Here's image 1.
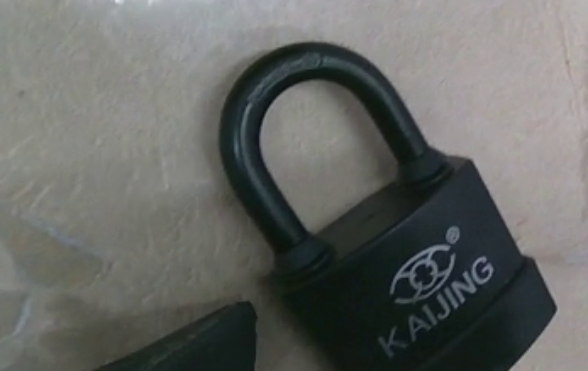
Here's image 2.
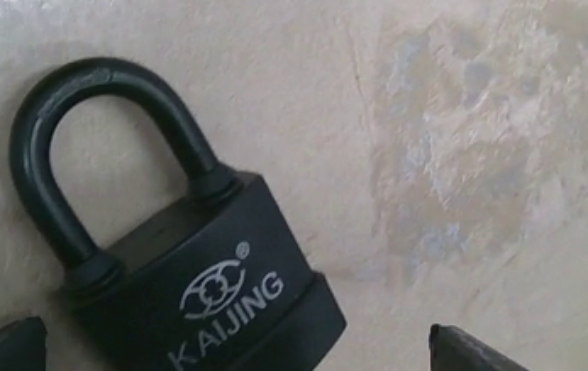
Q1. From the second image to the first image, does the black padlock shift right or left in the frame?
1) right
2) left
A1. 1

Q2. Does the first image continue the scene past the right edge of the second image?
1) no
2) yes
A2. 1

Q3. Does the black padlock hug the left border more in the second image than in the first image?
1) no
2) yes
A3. 2

